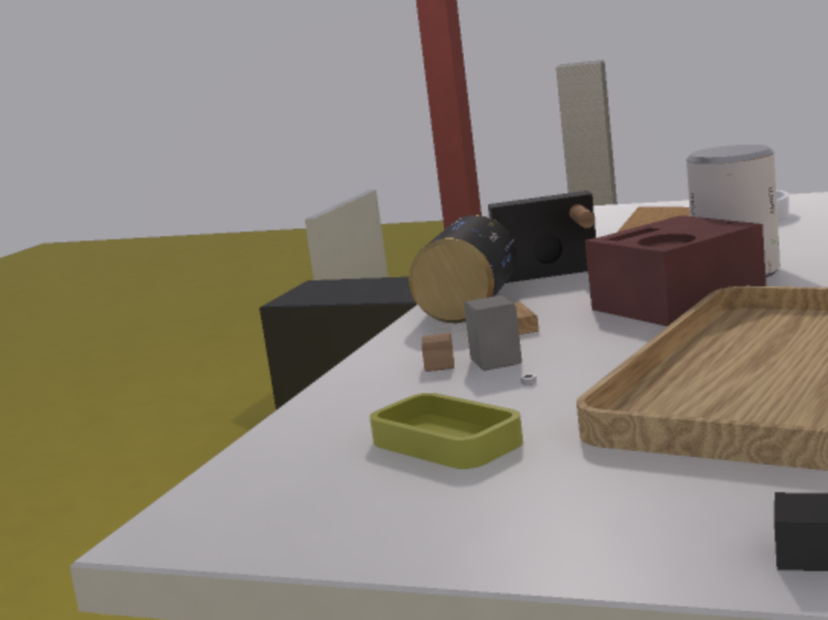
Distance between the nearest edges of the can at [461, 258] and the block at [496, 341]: 9.3 centimetres
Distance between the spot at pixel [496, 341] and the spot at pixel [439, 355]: 4.5 centimetres
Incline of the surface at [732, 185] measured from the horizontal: 90°
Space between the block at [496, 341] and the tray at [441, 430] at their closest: 9.6 centimetres
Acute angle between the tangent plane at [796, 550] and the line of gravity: 0°
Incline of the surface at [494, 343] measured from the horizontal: 90°
